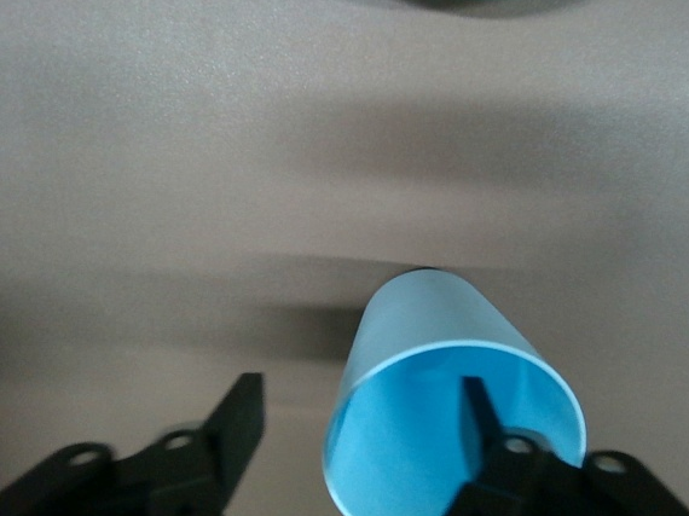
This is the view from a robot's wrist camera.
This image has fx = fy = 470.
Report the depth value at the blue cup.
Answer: About 170 millimeters.
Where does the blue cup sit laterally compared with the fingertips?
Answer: Right by 12 millimeters.
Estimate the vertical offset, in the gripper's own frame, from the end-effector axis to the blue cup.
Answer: Down by 21 millimeters.
